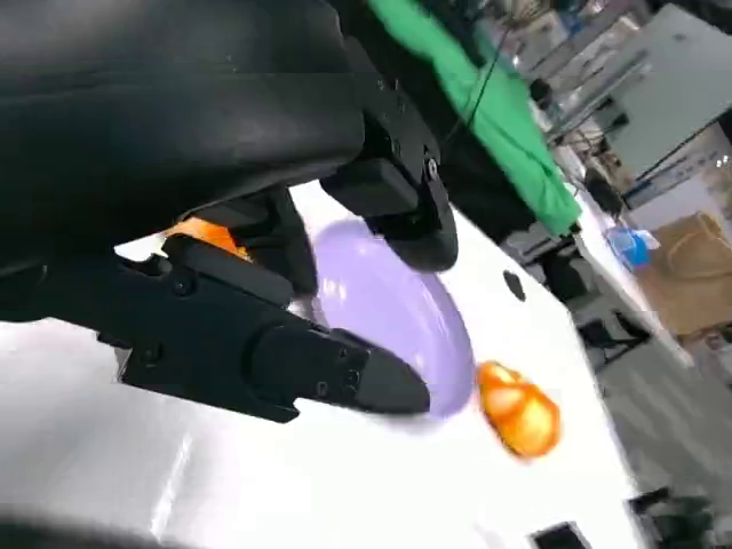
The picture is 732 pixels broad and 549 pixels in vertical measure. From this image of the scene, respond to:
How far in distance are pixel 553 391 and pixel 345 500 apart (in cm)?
40.9

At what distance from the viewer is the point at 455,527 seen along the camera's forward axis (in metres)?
0.333

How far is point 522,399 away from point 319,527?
10.06 inches

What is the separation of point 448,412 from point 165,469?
0.767 feet

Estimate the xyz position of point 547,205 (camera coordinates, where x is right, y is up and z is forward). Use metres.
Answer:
(0.343, 0.139, 0.880)

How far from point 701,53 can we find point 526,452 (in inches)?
46.79

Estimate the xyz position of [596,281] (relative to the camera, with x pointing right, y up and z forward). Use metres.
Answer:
(0.562, -0.014, 1.125)

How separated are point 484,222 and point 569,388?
0.393m

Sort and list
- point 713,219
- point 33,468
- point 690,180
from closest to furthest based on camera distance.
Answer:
1. point 33,468
2. point 713,219
3. point 690,180

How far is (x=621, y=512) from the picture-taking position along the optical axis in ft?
1.758

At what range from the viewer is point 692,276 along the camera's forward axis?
3.781ft

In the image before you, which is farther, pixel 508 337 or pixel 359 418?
pixel 508 337

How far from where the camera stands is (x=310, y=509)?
25.9cm

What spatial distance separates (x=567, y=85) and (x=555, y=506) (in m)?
6.043

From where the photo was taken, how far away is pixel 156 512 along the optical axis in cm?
20.4

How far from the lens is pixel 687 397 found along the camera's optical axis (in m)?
3.494

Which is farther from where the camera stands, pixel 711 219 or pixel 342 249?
pixel 711 219

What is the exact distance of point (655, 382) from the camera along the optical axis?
3.284m

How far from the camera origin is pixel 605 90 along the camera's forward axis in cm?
130.5

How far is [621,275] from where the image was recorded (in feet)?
3.660

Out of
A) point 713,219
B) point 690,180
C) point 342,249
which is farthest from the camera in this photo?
point 690,180

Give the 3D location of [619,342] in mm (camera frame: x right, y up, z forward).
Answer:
(1131, -305, 2047)

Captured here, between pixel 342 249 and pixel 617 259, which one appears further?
pixel 617 259
